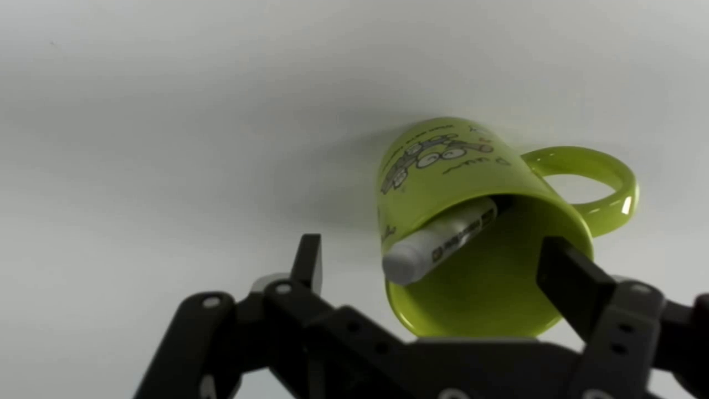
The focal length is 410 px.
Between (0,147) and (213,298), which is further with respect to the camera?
(0,147)

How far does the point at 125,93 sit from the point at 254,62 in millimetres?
75

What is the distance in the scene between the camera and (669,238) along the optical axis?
0.900ft

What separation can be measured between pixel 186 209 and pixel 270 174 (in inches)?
2.38

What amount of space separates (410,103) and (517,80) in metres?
0.059

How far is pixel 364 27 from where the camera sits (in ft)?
0.689

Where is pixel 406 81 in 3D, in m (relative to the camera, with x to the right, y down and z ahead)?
(0.027, -0.066, 0.223)

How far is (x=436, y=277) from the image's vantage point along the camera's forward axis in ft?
0.720

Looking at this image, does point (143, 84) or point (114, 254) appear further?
point (114, 254)

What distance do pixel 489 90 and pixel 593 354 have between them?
173 mm

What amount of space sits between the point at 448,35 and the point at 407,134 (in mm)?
55

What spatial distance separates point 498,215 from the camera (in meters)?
0.230

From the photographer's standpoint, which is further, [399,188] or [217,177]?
[217,177]

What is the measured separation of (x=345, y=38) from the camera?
0.696ft

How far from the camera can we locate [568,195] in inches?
10.18

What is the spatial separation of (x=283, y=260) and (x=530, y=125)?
17.9 centimetres

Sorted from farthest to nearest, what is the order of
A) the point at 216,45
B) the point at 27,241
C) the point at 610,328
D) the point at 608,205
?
the point at 27,241, the point at 216,45, the point at 608,205, the point at 610,328

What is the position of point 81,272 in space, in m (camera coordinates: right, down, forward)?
(-0.191, 0.050, 0.283)

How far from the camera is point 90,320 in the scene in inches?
11.99

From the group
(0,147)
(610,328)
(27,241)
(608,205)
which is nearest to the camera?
(610,328)

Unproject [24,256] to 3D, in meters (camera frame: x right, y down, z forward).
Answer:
(-0.226, 0.038, 0.277)

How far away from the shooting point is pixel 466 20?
20.9cm

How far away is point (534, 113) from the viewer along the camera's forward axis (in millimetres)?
232
